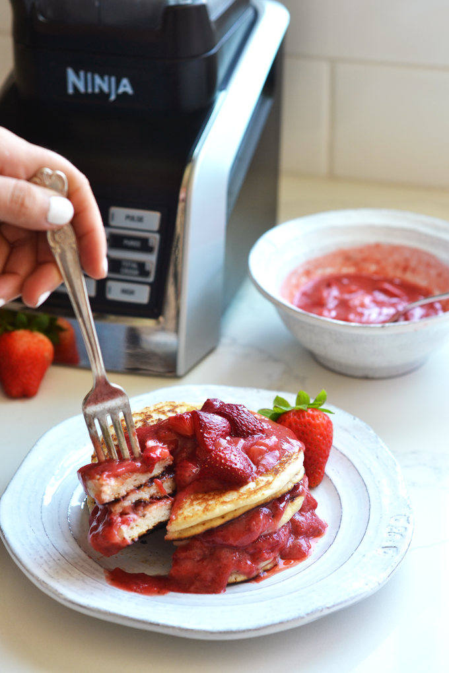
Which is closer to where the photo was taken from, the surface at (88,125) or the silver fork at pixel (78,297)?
Closer: the silver fork at pixel (78,297)
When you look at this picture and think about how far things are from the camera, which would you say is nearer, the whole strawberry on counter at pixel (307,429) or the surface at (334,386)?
The whole strawberry on counter at pixel (307,429) is closer to the camera.
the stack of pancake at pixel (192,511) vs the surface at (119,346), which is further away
The surface at (119,346), I'd say.
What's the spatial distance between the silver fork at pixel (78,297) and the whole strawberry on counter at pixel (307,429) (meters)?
They're about 0.140 m apart.
